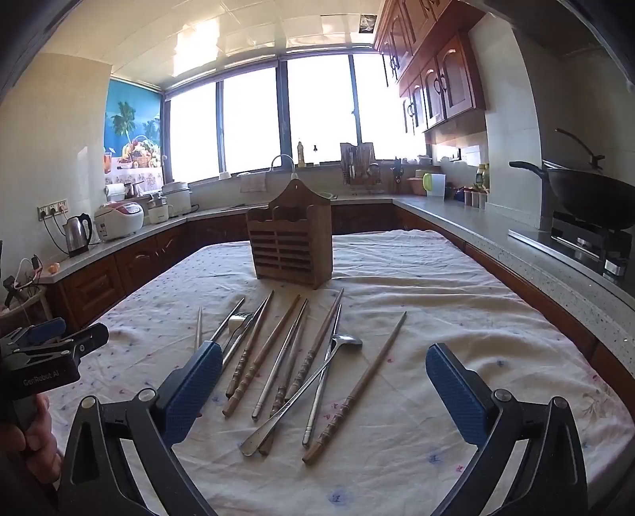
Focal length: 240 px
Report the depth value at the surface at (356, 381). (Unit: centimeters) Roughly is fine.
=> 21
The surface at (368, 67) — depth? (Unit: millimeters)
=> 1666
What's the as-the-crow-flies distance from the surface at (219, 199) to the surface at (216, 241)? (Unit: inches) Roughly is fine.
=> 26
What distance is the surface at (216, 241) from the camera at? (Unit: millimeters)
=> 1588
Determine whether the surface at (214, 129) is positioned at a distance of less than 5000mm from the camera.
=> yes
